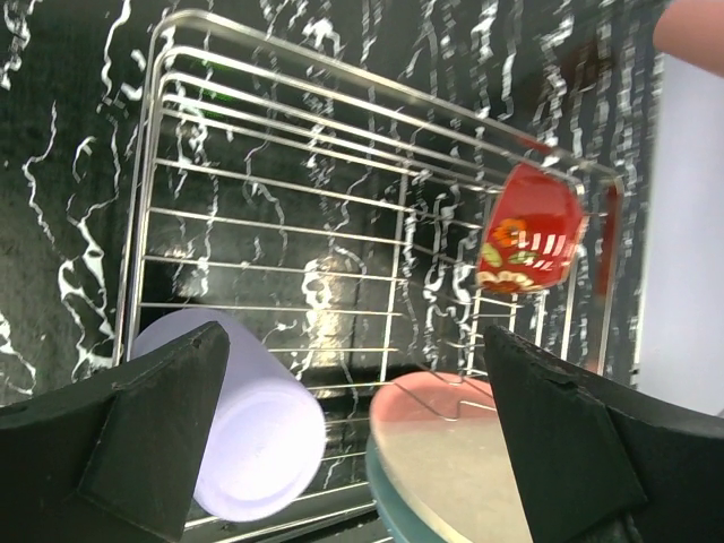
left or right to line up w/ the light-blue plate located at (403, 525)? right
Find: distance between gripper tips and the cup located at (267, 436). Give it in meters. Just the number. 0.068
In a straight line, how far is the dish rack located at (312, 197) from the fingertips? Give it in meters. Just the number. 0.226
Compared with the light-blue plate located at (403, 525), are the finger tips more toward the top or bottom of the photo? top
